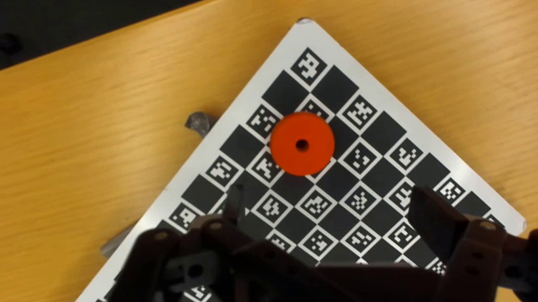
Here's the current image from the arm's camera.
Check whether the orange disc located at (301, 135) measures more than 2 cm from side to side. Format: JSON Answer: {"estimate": true}
